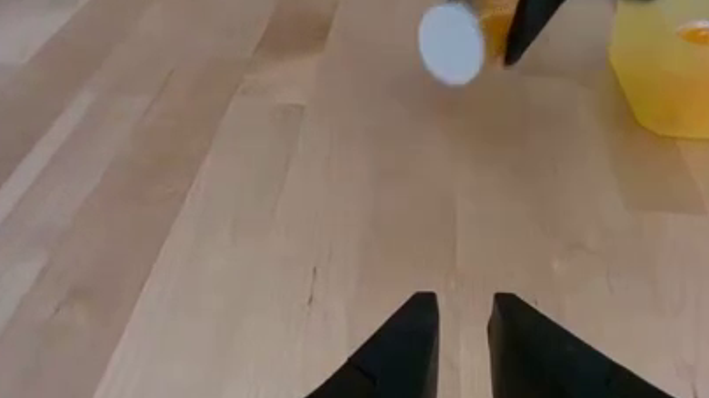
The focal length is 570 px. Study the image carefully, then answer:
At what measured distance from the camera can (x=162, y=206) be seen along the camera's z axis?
0.301 meters

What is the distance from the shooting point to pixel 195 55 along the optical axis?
1.350ft

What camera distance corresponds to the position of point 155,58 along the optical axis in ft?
1.339

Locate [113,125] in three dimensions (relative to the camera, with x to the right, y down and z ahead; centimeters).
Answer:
(-14.0, -4.3, 35.1)

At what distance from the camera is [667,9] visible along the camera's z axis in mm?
391

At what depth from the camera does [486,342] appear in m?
0.239

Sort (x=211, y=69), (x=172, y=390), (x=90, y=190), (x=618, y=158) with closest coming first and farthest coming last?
(x=172, y=390) < (x=90, y=190) < (x=618, y=158) < (x=211, y=69)

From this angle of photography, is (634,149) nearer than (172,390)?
No

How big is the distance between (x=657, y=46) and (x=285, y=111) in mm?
229

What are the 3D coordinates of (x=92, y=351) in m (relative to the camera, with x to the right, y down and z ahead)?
(-0.105, 0.062, 0.237)

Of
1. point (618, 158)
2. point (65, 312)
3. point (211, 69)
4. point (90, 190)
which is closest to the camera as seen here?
point (65, 312)

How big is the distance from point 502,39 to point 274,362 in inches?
8.77

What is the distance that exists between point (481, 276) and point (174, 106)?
0.718 feet

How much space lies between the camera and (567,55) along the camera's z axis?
16.77 inches

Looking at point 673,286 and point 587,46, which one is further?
point 587,46

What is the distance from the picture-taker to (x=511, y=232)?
288 millimetres

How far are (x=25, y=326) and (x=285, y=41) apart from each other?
26.4 cm

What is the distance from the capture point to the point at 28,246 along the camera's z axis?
0.918 feet

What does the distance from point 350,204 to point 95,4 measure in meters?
0.296

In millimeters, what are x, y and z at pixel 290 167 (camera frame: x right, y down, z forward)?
(-35, -17, 325)

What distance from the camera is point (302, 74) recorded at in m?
0.398

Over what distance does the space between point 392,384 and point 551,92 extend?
14.18 inches
